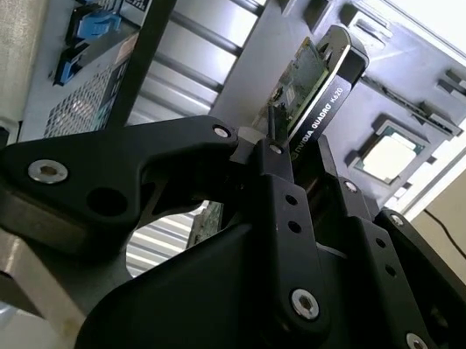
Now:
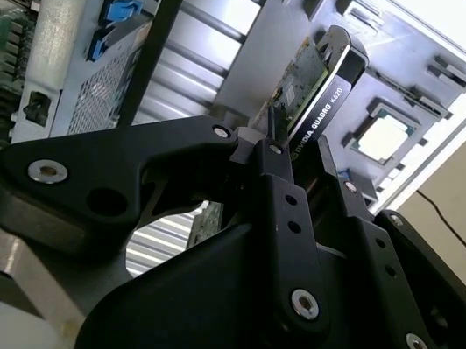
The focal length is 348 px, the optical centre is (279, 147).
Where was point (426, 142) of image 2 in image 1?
[434, 160]
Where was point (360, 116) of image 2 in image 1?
[365, 133]
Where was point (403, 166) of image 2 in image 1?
[410, 185]
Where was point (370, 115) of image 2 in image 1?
[375, 132]
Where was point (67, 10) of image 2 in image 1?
[21, 29]
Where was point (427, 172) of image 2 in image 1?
[435, 191]
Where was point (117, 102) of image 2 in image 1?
[102, 120]
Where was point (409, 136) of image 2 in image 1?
[417, 155]
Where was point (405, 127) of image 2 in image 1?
[414, 145]
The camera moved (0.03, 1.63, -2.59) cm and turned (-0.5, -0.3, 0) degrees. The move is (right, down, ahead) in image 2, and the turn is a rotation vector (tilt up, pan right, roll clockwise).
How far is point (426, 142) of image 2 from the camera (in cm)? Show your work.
Match in image 1: (434, 160)
Lens distortion: small
Corrected for the turn = (434, 160) rotated by (0.5, 0.3, 0) degrees = (436, 157)
Shift in y = 157 - 142 = 15 px
Pixels from centre = 157 - 147 = 10 px
Depth = (focal length × move down - pixels from centre × move ahead) / shift = (348 × 1.63 - 10 × (-2.59)) / 15 = (567.24 - (-25.9)) / 15 = 593.14 / 15 = 39.5 cm
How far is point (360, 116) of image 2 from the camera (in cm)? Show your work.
Match in image 1: (365, 133)
Lens distortion: small
Corrected for the turn = (365, 133) rotated by (0.5, 0.3, 0) degrees = (367, 130)
Shift in y = 130 - 116 = 14 px
Pixels from centre = 130 - 147 = -17 px
Depth = (focal length × move down - pixels from centre × move ahead) / shift = (348 × 1.63 - (-17) × (-2.59)) / 14 = (567.24 - 44.03) / 14 = 523.21 / 14 = 37.4 cm
